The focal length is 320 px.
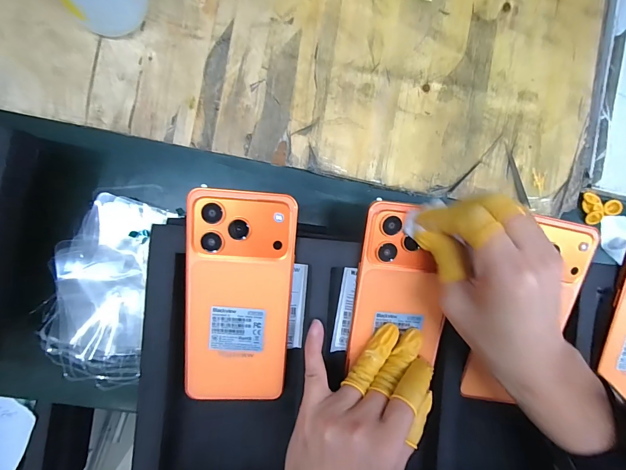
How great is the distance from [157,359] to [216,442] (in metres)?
0.09

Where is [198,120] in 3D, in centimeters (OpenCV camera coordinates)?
(-12.8, -12.8, 35.4)

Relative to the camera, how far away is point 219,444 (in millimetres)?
260

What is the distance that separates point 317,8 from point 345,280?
32.0 cm

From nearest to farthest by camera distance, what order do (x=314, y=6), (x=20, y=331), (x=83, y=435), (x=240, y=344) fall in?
(x=240, y=344) → (x=20, y=331) → (x=314, y=6) → (x=83, y=435)

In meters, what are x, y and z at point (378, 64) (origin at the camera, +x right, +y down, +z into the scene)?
(0.078, -0.203, 0.376)

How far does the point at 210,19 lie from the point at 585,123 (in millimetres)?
481

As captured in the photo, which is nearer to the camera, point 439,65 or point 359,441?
point 359,441

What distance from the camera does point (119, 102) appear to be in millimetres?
348

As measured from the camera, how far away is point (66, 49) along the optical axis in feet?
1.14

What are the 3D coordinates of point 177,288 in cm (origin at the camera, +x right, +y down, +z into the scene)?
(-9.9, 3.9, 23.1)

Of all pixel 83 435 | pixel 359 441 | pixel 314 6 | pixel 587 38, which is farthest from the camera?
pixel 83 435

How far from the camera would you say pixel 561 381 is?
0.654 ft

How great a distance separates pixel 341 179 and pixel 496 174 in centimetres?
20.0

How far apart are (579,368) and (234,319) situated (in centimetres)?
23.7

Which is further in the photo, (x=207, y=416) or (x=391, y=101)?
(x=391, y=101)

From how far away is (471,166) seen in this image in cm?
39.2

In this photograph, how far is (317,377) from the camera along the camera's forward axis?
0.747 feet

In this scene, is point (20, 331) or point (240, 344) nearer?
point (240, 344)

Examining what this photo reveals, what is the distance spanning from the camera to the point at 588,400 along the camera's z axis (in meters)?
0.20

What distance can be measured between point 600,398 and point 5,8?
0.64 metres

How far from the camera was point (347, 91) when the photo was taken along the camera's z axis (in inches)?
14.62

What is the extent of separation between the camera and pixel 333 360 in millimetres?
267
